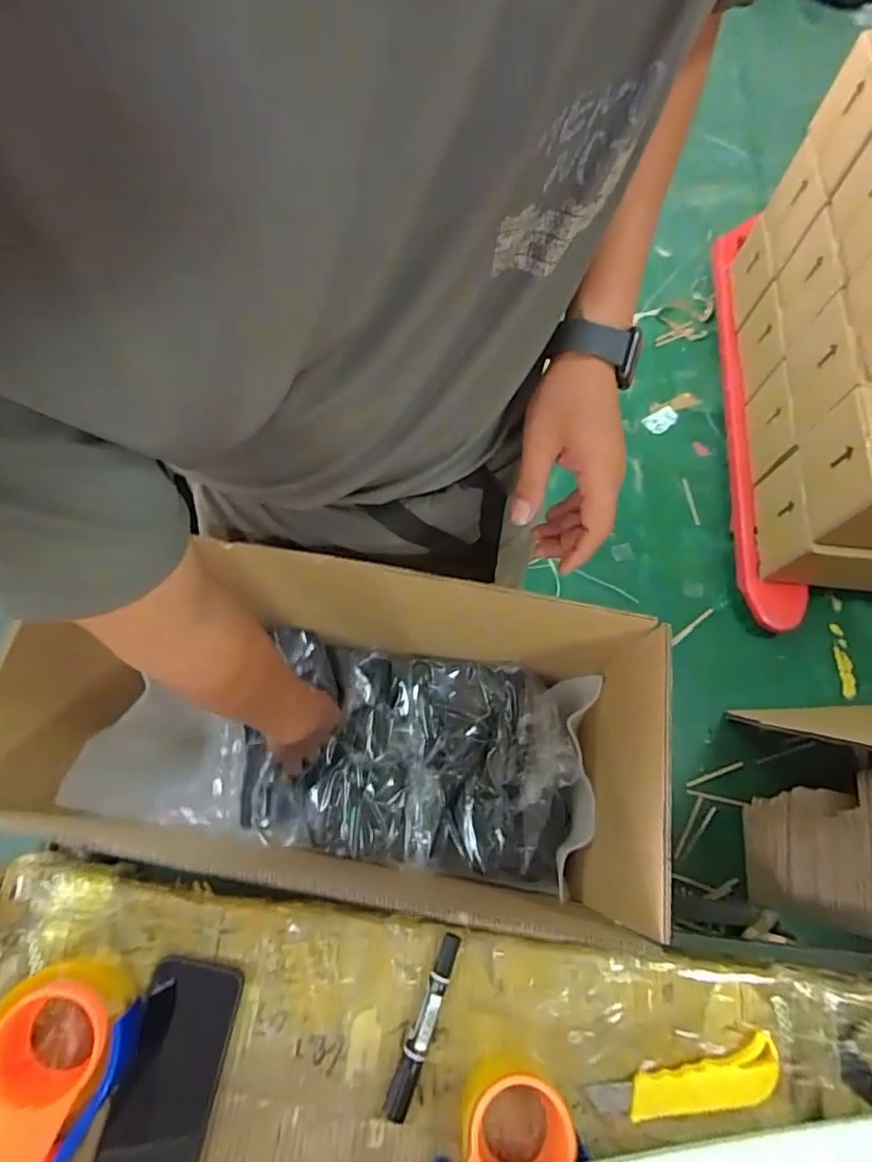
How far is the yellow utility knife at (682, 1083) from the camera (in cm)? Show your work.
Edge pixels: (600, 1115), (780, 1055)
True size parallel to the image plane ≈ 16.0 cm
Size in pixels = sqrt((780 - 600)^2 + (1115 - 1055)^2) = 190 px
Focal length ≈ 580 px
Depth = focal length * true size / size in pixels = 580 * 16.0 / 190 = 48.8 cm
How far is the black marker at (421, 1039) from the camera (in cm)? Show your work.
Edge pixels: (455, 933), (390, 1121)
True size parallel to the image plane ≈ 17.4 cm
Size in pixels = sqrt((455 - 390)^2 + (1121 - 933)^2) = 199 px
Depth = focal length * true size / size in pixels = 580 * 17.4 / 199 = 50.7 cm
